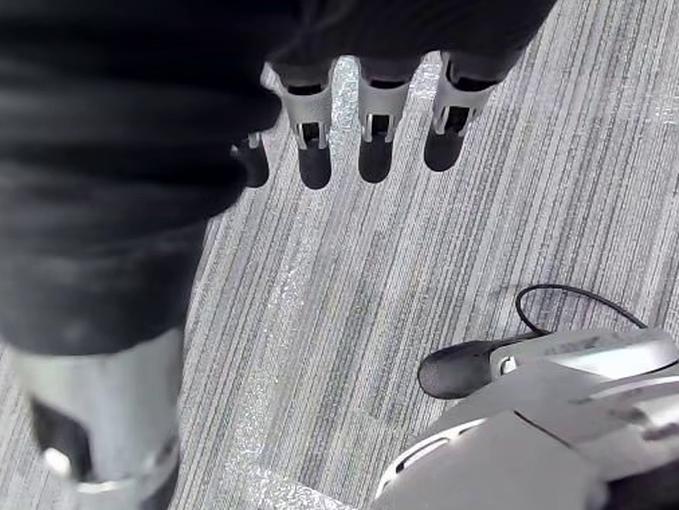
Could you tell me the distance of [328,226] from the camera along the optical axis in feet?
2.17

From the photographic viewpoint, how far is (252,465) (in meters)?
0.62

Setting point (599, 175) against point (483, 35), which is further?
point (599, 175)

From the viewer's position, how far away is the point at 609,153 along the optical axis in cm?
60.5

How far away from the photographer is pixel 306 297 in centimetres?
64.6

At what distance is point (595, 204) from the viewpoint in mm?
597

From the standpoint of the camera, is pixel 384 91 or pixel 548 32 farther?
pixel 548 32

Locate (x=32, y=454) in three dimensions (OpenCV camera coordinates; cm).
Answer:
(-56.3, 36.7, 70.0)

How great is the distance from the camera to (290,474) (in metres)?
0.61

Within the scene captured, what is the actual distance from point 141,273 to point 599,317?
0.65 m

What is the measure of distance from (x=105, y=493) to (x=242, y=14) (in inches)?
3.62

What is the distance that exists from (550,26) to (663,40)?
0.15 m

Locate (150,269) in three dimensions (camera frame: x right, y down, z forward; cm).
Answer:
(-2.8, 0.2, 5.9)

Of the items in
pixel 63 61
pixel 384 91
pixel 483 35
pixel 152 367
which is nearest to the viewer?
pixel 63 61

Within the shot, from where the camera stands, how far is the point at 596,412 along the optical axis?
17.4 cm

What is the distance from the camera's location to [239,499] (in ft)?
2.02

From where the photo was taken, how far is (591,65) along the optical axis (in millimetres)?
628

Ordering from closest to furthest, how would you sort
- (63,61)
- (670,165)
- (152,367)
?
1. (63,61)
2. (152,367)
3. (670,165)

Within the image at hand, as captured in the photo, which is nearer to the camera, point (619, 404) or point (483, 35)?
point (483, 35)

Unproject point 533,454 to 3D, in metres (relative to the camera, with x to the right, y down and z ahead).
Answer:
(0.070, 0.073, 0.157)

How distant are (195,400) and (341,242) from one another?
0.35m

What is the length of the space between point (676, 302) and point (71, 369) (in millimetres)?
684

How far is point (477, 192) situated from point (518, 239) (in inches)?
3.51
